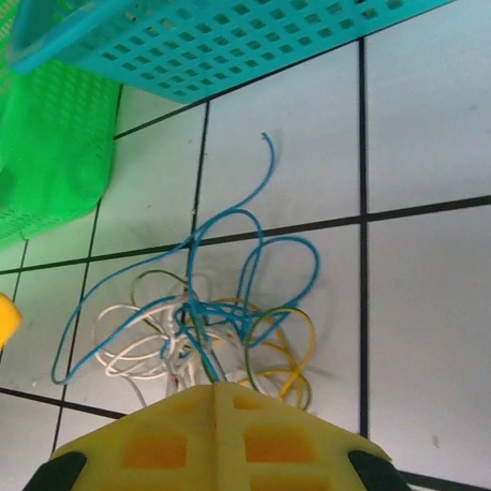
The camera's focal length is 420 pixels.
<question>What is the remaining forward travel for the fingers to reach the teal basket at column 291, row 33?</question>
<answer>Approx. 161 mm.</answer>
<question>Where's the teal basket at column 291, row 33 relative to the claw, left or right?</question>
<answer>I'd say right.</answer>
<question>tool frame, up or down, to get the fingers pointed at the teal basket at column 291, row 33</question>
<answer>Move the gripper up.</answer>
